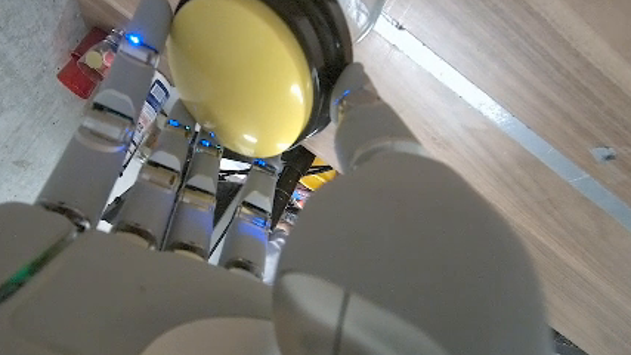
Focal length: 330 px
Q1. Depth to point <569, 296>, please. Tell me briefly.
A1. About 22.2 in.

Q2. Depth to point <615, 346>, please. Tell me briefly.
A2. About 25.5 in.

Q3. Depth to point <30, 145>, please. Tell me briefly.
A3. About 27.9 in.

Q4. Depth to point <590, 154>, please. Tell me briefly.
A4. About 12.8 in.

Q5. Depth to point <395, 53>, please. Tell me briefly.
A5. About 12.2 in.

